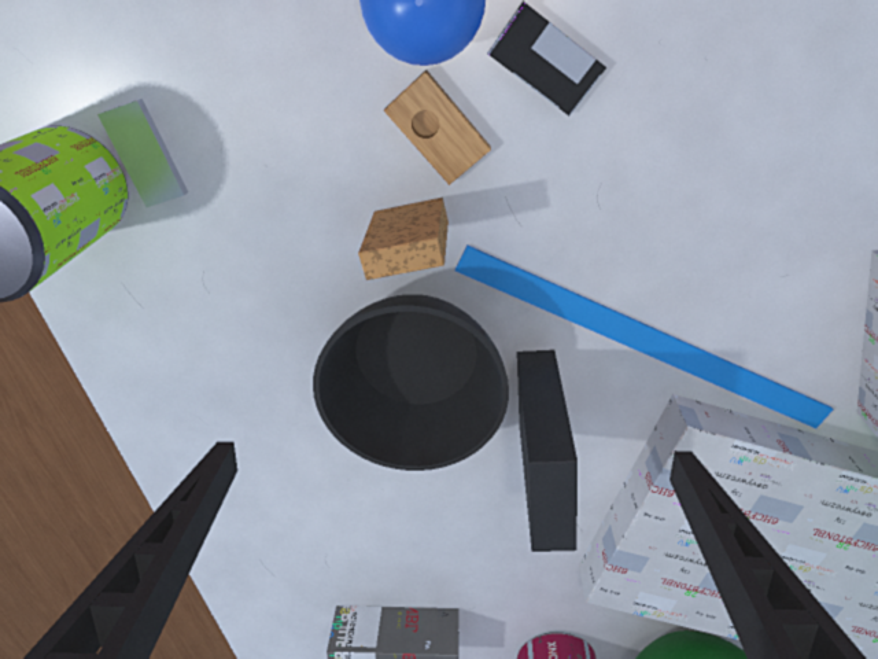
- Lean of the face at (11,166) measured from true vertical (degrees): 0
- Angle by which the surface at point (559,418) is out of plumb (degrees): 0
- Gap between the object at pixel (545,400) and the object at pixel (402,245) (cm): 11
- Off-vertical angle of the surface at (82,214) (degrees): 0
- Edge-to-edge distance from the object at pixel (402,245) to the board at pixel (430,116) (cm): 1
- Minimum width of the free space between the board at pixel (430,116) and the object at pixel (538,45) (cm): 3
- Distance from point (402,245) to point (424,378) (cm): 15
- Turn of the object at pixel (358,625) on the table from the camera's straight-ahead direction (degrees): 84
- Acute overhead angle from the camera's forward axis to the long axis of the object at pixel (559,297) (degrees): 70
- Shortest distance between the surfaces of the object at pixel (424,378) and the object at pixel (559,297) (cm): 2
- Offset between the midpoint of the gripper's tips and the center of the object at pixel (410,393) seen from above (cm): 16
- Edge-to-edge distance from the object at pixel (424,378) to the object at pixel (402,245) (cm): 3
